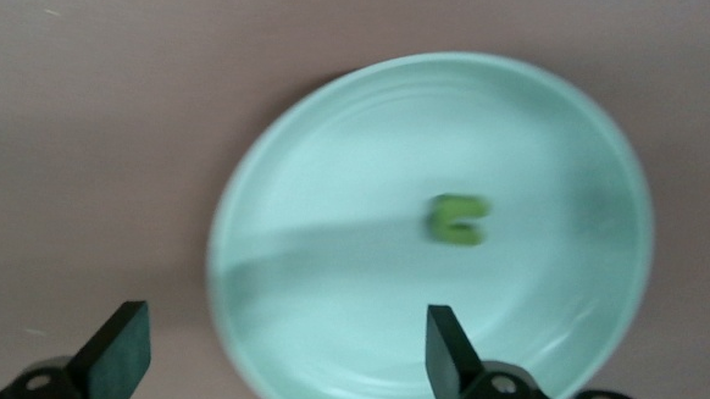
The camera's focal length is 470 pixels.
Still short of the green plate at (355,155) after the jaws advance 3.4 centimeters straight ahead? Write 1 for yes and 0 for no.
Answer:
1
Must the end effector translate rightward to align with the green plate at (355,155)? Write 1 for yes and 0 for no.
Answer:
1
In the picture from the camera on the wrist, what's the up/down difference between the green plate at (355,155) and the gripper's direction line (centimetres)?
Answer:
up 4.7 centimeters
